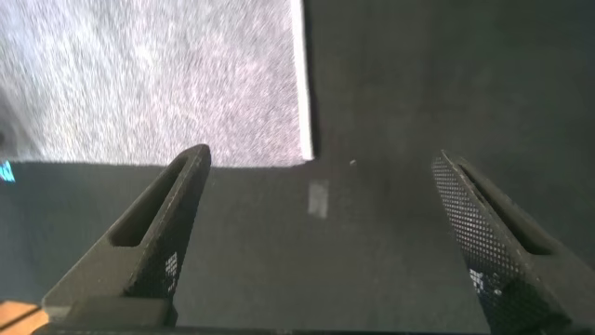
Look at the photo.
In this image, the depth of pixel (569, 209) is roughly 19.2cm.
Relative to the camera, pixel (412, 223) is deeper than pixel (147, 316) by 15.8cm.
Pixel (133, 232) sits 8.4cm from the camera.
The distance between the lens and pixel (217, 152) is 22.6cm.
